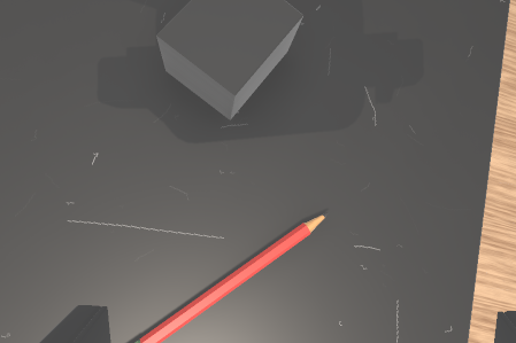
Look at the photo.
From the hand camera's perspective, the box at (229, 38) is offset from the gripper centerline by 8.3 centimetres up.
The box is positioned to the gripper's left.
Expressed in the hand's own frame, the displacement to the point at (471, 49) is 13.7 centimetres to the right, 7.8 centimetres up and 24.3 centimetres forward.
Compared with the fingertips, the pencil sits off to the side by 5.3 centimetres to the left.
Measured from the fingertips, the point at (478, 44) is 29.8 centimetres away.
Aligning the TCP with the point at (374, 293) requires a shift to the right.
